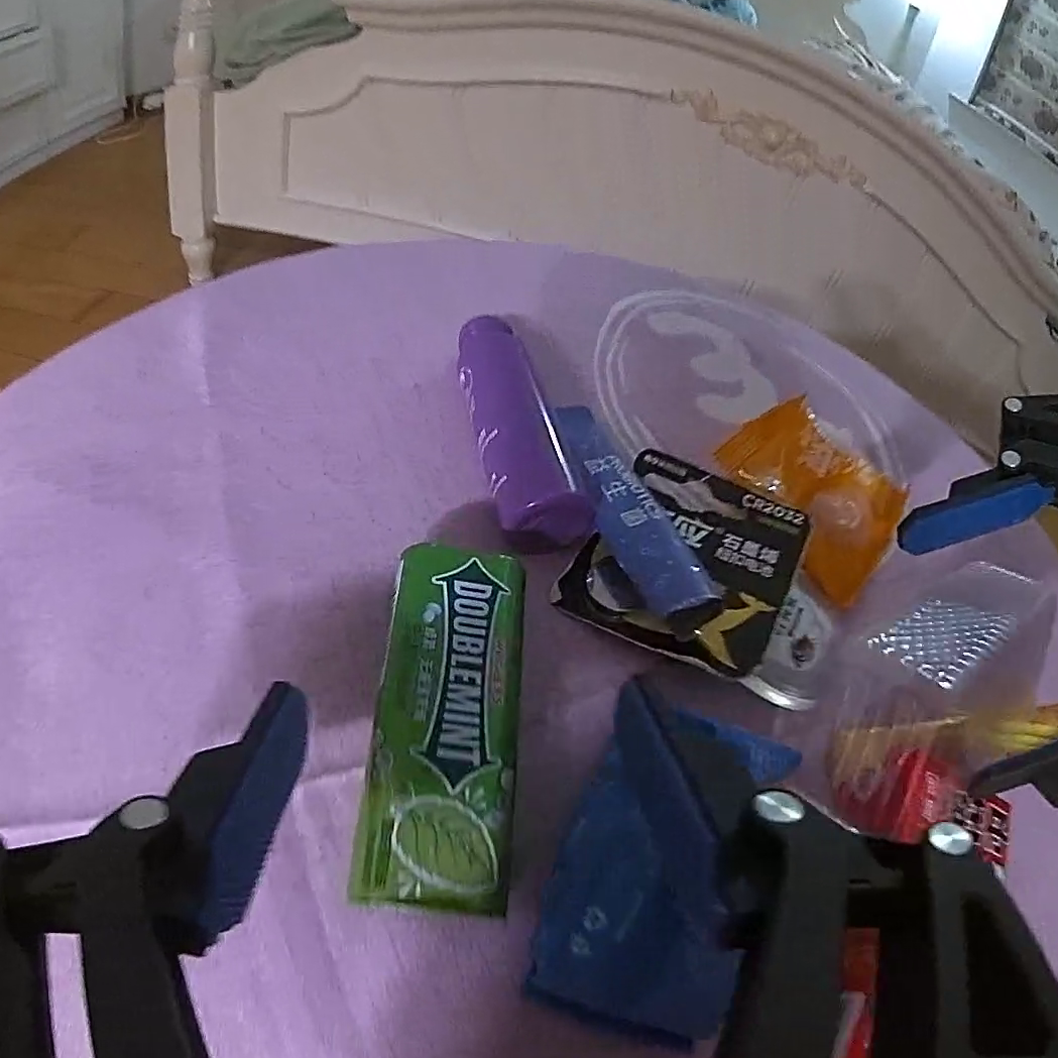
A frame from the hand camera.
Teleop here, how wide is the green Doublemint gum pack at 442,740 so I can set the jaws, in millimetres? Around 29 mm.
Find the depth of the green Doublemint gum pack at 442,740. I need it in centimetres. Around 11.8 cm.
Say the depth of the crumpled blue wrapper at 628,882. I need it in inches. Around 4.1 in.
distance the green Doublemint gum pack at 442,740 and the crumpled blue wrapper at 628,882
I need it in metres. Around 0.047 m.
